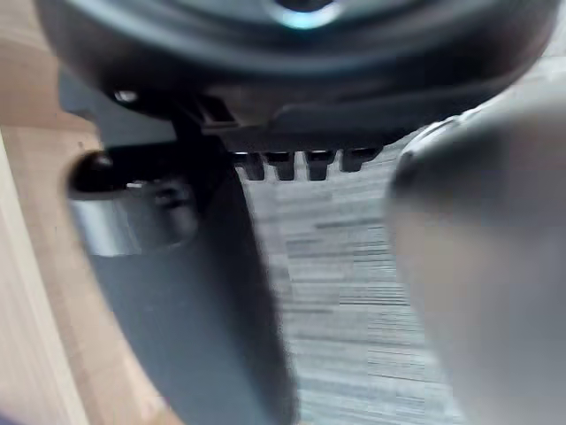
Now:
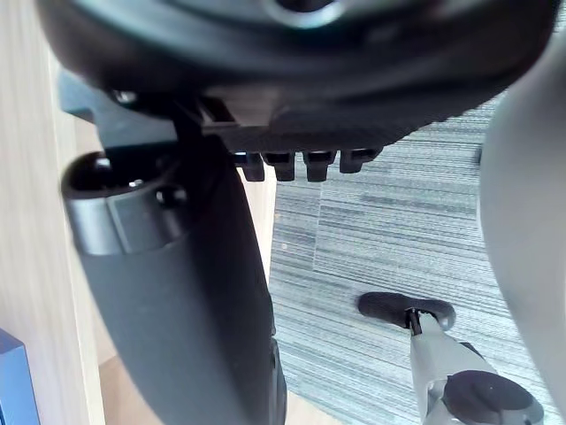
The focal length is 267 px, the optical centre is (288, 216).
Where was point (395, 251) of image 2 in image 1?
[358, 267]
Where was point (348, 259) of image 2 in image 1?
[321, 285]
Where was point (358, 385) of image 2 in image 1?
[366, 407]
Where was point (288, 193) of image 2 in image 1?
hidden
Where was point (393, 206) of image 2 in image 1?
[344, 228]
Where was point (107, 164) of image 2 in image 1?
on the gripper
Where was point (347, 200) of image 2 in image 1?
[305, 231]
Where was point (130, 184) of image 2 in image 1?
on the gripper
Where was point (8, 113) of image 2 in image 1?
out of view
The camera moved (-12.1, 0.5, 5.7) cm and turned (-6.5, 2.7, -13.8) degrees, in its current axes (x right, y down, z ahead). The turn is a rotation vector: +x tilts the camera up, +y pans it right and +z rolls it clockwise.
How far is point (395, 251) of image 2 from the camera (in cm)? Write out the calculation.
Match in image 1: (358, 267)
Lens distortion: small
Without the rotation = (358, 267) rotated by (6.5, -2.7, 13.8) degrees = (334, 249)
Shift in x = 334 - 395 = -61 px
Pixels from centre = 334 - 288 = 46 px
Depth = (focal length * move right - pixels from centre * move ahead) / shift = (267 * (-12.1) - 46 * 5.7) / (-61) = (-3230.7 - 262.2) / (-61) = -3492.9 / (-61) = 57.3 cm
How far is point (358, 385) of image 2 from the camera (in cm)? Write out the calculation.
Match in image 1: (366, 407)
Lens distortion: small
Without the rotation = (366, 407) rotated by (6.5, -2.7, 13.8) degrees = (307, 374)
Shift in x = 307 - 358 = -51 px
Pixels from centre = 307 - 288 = 19 px
Depth = (focal length * move right - pixels from centre * move ahead) / shift = (267 * (-12.1) - 19 * 5.7) / (-51) = (-3230.7 - 108.3) / (-51) = -3339 / (-51) = 65.5 cm
